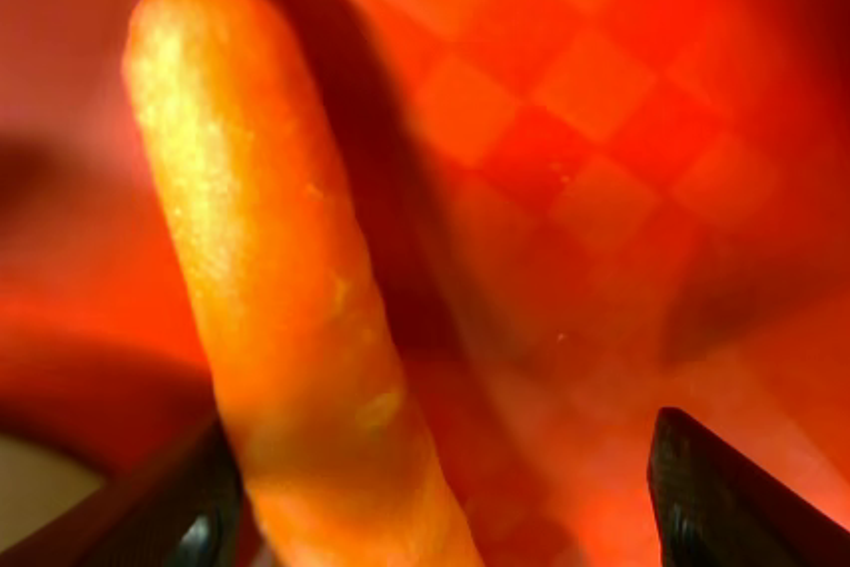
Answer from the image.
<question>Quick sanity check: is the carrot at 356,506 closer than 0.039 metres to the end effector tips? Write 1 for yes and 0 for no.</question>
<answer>1</answer>
